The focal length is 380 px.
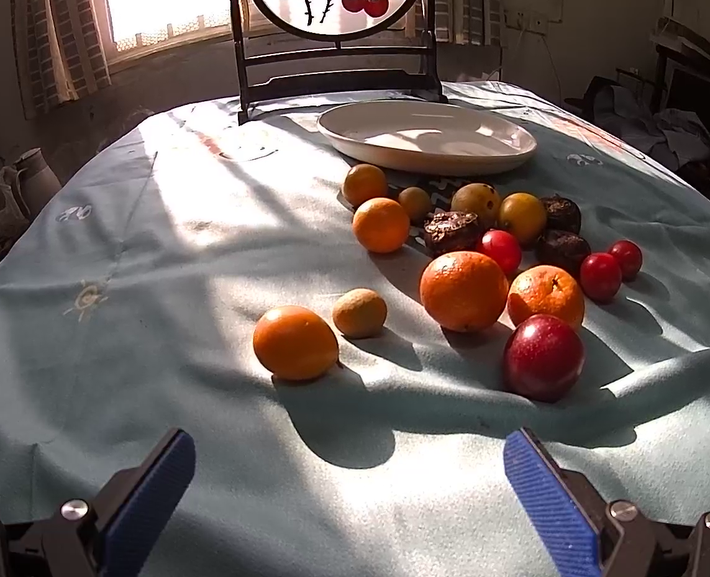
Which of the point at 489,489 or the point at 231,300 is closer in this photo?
the point at 489,489

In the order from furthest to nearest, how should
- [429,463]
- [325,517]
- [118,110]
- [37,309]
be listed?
[118,110]
[37,309]
[429,463]
[325,517]

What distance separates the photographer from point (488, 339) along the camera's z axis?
0.643ft

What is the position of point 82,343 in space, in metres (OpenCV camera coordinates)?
(-0.178, 0.032, 0.201)

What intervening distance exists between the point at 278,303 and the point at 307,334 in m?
0.062

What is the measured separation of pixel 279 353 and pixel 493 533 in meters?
0.115

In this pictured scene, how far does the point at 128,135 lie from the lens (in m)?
0.588

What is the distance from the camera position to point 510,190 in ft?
1.105

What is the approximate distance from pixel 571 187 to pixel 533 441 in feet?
1.180

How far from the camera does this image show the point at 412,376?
6.64 inches

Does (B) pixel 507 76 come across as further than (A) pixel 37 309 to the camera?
Yes

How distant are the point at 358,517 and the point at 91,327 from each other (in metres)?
0.212

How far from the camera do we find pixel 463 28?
956 mm

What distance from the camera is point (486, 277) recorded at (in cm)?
17.8

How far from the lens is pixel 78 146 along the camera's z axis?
105.2 centimetres

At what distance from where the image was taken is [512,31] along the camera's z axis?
110.6 cm

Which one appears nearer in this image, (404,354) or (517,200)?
(404,354)

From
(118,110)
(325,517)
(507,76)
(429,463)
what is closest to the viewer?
(325,517)

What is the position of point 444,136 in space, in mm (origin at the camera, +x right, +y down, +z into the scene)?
(117, -201, 465)

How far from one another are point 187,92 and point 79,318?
1.151 metres

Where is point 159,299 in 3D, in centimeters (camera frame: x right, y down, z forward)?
(-13.0, 0.5, 23.2)

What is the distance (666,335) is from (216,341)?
0.918ft

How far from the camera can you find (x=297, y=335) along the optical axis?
165 mm
